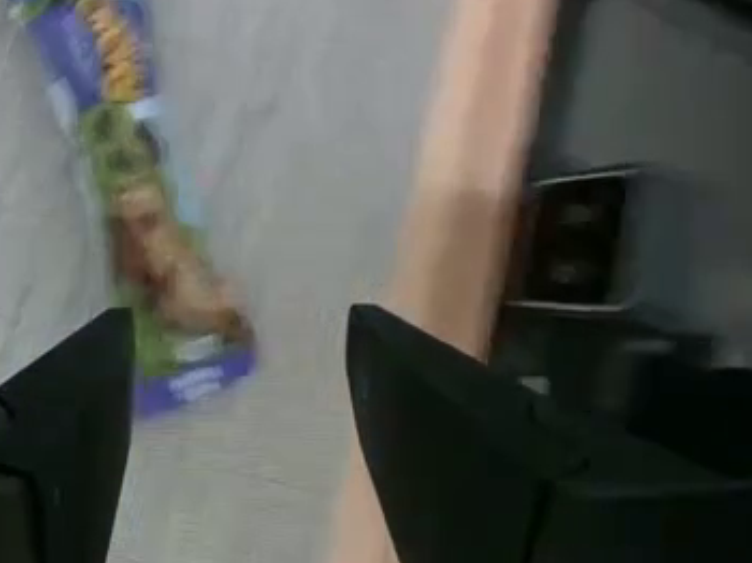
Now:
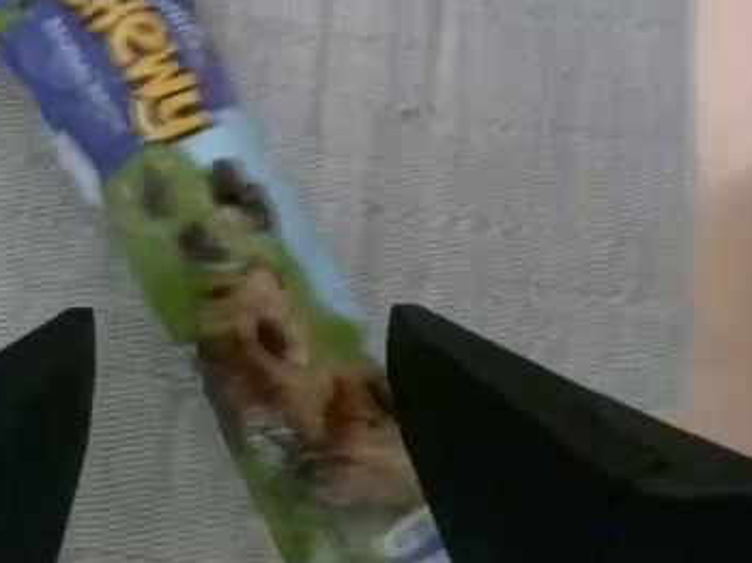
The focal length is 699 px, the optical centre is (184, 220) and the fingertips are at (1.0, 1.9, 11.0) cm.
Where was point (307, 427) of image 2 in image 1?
[156, 276]
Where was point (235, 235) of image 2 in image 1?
[141, 160]
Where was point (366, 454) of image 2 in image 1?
[185, 297]
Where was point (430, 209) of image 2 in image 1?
[261, 172]
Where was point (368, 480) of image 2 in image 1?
[182, 312]
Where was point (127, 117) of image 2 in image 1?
[98, 83]
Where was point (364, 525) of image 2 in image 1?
[175, 335]
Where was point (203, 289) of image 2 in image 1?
[117, 188]
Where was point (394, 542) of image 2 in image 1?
[190, 351]
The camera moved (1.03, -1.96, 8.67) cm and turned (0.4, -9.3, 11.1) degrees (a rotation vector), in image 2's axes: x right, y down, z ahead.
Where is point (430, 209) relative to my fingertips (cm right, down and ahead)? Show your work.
Same point in image 1: (261, 172)
Lens distortion: small
With the camera's turn undone = (261, 172) rotated by (-0.4, 9.3, -11.1) degrees = (367, 150)
Shift in x = 367 - 430 = -63 px
Pixels from centre = 367 - 184 = 183 px
Depth = (focal length × move right - pixels from centre × move ahead) / shift = (699 × 1.03 - 183 × 8.67) / (-63) = (719.97 - 1586.61) / (-63) = -866.64 / (-63) = 13.8 cm
Right of the camera = (x - centre x) × depth / focal length = (430 - 184) × 13.8 / 699 = 4.9 cm
Down from the camera = (y - centre y) × depth / focal length = (209 - 220) × 13.8 / 699 = -0.2 cm
Offset = (right, down, depth) - fingertips = (4.9, -0.2, 13.8) - (1.0, 1.9, 11.0) = (3.9, -2.1, 2.8) cm
Between the fingers? no
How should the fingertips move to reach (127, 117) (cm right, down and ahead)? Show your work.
Same point in image 1: (98, 83)
Lens distortion: small
With the camera's turn undone = (98, 83) rotated by (-0.4, 9.3, -11.1) degrees = (187, 97)
Shift in x = 187 - 127 = 60 px
Pixels from centre = 187 - 184 = 3 px
Depth = (focal length × move right - pixels from centre × move ahead) / shift = (699 × 1.03 - 3 × 8.67) / 60 = (719.97 - 26.01) / 60 = 693.96 / 60 = 11.6 cm
Right of the camera = (x - centre x) × depth / focal length = (127 - 184) × 11.6 / 699 = -0.9 cm
Down from the camera = (y - centre y) × depth / focal length = (117 - 220) × 11.6 / 699 = -1.7 cm
Offset = (right, down, depth) - fingertips = (-0.9, -1.7, 11.6) - (1.0, 1.9, 11.0) = (-1.9, -3.6, 0.6) cm
Between the fingers? no
